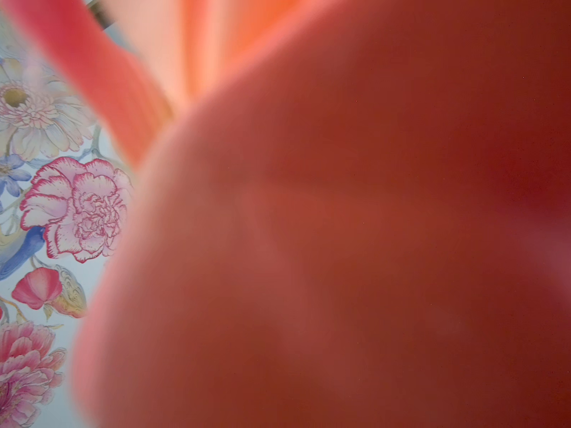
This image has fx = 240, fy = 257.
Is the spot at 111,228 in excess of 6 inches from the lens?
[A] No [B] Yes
B
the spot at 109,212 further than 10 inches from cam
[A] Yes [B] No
A
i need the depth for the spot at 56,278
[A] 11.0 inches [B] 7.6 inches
A
